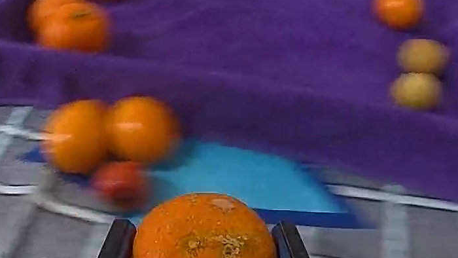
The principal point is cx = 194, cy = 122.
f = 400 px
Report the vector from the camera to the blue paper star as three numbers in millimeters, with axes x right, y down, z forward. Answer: [21, 26, 186]
